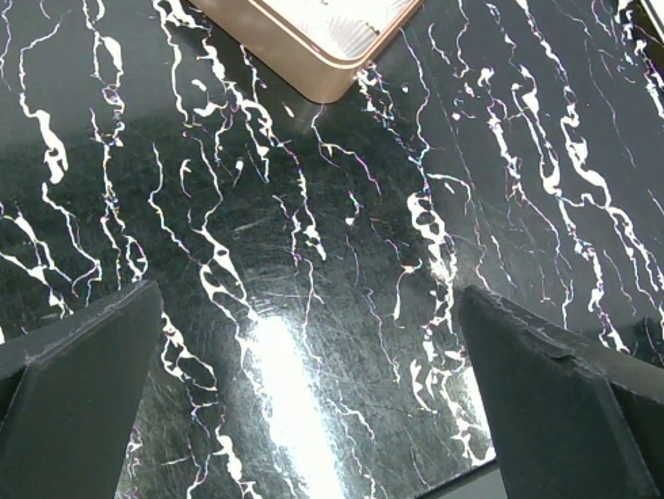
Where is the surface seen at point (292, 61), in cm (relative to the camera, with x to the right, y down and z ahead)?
(-2.9, -13.6, 37.6)

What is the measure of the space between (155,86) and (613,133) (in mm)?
403

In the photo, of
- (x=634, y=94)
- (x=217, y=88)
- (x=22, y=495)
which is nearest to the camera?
(x=22, y=495)

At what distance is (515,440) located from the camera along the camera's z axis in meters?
0.117

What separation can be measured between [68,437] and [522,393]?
9.0 centimetres

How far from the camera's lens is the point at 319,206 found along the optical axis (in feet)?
1.277

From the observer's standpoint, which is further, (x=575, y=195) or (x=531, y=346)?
(x=575, y=195)

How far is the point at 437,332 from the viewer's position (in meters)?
0.395

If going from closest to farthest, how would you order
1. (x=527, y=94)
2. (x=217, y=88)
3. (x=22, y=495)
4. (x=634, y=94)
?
(x=22, y=495)
(x=217, y=88)
(x=527, y=94)
(x=634, y=94)

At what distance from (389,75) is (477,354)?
0.336 metres

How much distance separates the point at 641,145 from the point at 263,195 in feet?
1.189

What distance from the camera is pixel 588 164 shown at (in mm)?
470

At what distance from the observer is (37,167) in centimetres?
33.9

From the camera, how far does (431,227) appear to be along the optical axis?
412 mm

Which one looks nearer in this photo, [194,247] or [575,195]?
[194,247]

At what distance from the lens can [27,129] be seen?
342 mm

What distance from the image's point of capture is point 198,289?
0.353m

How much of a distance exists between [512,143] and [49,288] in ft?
1.225

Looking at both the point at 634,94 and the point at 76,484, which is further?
the point at 634,94

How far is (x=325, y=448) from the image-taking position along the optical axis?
0.356 m

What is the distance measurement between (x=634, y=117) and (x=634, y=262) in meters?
0.143

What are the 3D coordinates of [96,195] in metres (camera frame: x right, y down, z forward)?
(-0.157, -0.036, 0.346)

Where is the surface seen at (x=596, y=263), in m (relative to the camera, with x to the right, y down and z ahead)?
(0.224, 0.012, 0.450)
